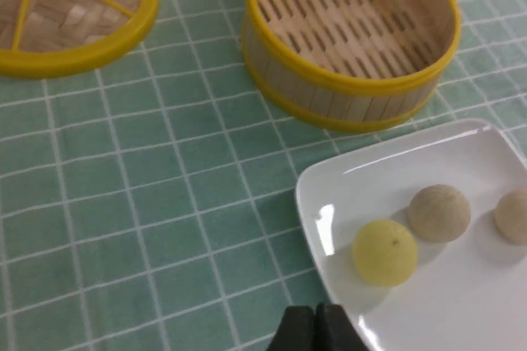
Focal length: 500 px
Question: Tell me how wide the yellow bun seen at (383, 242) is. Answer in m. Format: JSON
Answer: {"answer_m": 0.050}

